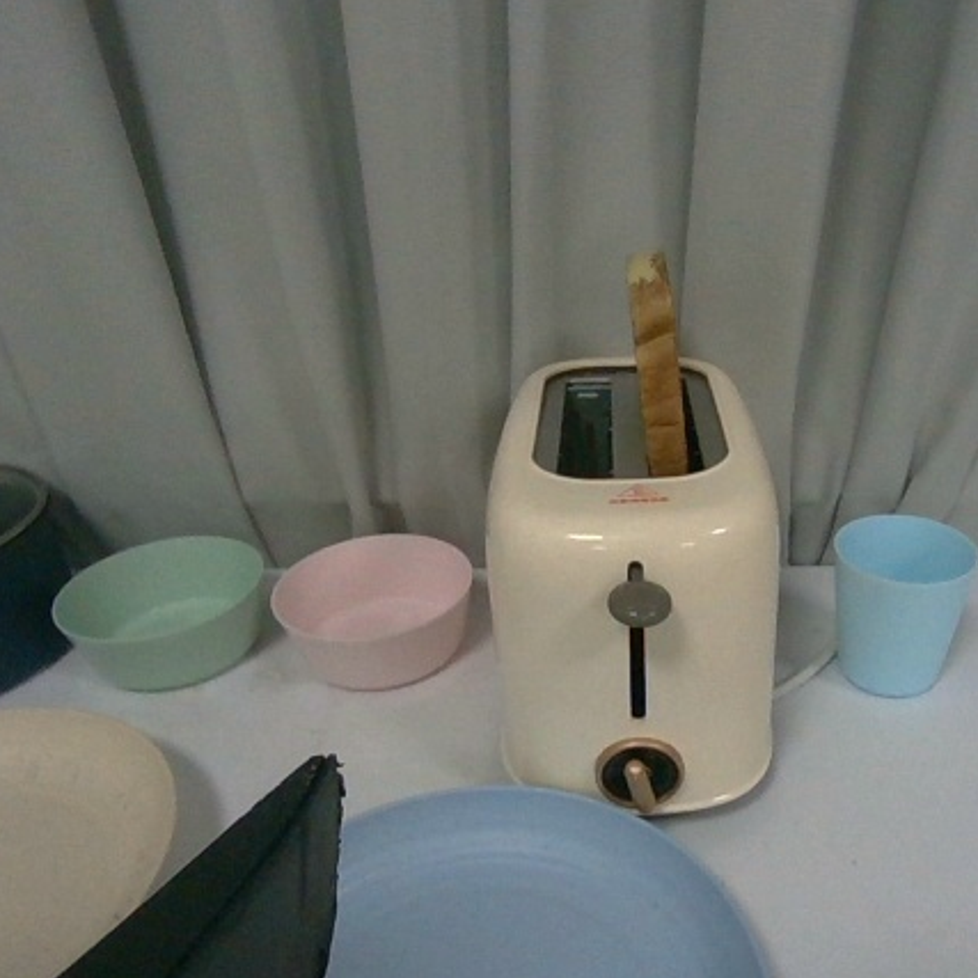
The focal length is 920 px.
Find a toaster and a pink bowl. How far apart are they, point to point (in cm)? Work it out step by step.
Toaster: at (635, 580), depth ≈ 35.0 cm
Pink bowl: at (369, 608), depth ≈ 58.2 cm
Offset in the image plane ≈ 16.3 cm
Depth offset = 58.2 − 35.0 = 23.2 cm
Straight-line distance = √(offset in the image plane² + depth offset²) = √(16.3² + 23.2²) = 28.4 cm
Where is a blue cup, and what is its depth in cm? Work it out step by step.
Pixel: (905, 637)
Opposite edges: (906, 516), (906, 695)
Apparent span = 695 − 516 = 179 px
Real span ≈ 10.0 cm
Distance from the camera = focal length × real span / apparent span = 920 × 10.0 / 179 = 51.4 cm
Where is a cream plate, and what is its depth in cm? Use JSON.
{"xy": [19, 821], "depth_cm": 43.1}
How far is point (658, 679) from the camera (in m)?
0.379
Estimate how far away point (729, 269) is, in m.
0.490
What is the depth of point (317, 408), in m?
0.553
